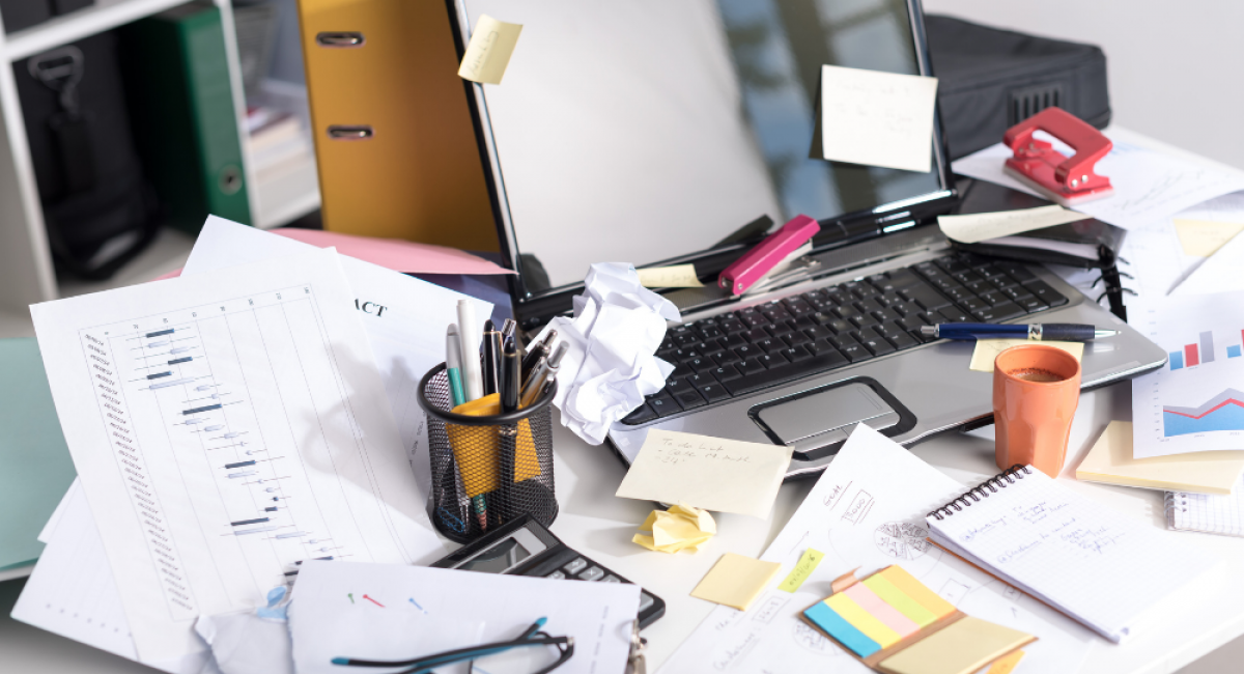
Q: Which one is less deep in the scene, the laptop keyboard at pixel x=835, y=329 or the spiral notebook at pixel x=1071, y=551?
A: spiral notebook
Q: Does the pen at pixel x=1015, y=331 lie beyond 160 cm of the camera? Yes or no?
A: no
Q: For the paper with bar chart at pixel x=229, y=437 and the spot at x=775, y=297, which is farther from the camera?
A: spot at x=775, y=297
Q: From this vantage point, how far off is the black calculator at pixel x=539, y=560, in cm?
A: 71.7
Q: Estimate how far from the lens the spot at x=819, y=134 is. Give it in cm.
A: 99.5
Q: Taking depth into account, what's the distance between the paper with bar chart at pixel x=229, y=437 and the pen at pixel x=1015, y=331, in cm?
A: 52.4
